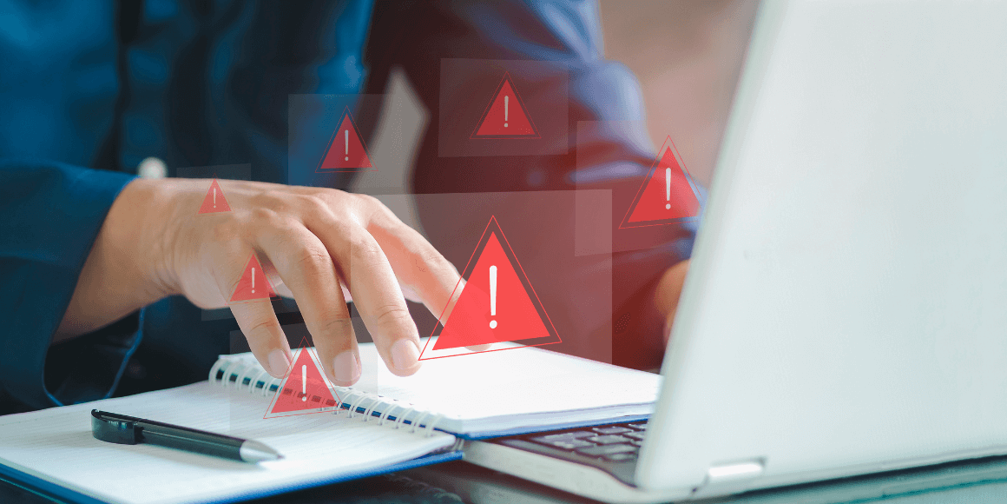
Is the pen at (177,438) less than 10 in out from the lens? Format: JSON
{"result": false}
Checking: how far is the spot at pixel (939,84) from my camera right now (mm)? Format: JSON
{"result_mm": 462}
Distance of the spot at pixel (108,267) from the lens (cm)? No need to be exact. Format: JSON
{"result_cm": 77}
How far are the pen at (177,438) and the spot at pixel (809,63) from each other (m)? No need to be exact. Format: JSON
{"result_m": 0.36}
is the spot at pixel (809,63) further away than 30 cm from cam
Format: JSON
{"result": true}
